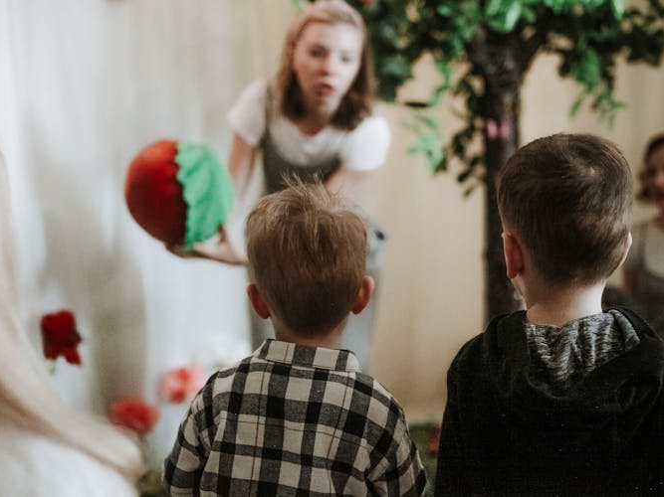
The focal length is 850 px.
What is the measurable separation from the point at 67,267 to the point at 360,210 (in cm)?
101

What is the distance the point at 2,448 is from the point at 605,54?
5.06 ft

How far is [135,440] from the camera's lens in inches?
69.6

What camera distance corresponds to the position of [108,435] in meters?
1.18

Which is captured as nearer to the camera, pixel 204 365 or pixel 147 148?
pixel 147 148

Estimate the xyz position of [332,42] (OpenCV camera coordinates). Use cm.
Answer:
(0, -43, 177)

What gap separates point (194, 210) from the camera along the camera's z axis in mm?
1695

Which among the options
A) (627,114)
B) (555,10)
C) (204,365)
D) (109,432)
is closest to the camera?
(109,432)

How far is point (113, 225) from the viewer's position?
1.93 meters

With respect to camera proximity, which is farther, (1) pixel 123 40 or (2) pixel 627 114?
(2) pixel 627 114

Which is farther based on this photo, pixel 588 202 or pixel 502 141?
pixel 502 141

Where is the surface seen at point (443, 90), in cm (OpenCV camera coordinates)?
(25, -35, 187)

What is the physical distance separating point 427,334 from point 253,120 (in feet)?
3.48

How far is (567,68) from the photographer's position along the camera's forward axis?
6.35ft

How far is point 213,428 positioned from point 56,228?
98 cm

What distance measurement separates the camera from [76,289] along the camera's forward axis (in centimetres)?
188

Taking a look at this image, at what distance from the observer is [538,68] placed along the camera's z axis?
2615 millimetres

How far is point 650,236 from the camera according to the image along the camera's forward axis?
7.55 ft

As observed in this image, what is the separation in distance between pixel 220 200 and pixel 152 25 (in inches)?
19.3

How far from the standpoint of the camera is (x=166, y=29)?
196 cm

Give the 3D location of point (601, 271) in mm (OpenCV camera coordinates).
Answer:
(297, 26, 937)

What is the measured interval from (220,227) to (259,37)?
55 centimetres

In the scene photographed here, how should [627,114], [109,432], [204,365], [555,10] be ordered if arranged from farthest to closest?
1. [627,114]
2. [204,365]
3. [555,10]
4. [109,432]
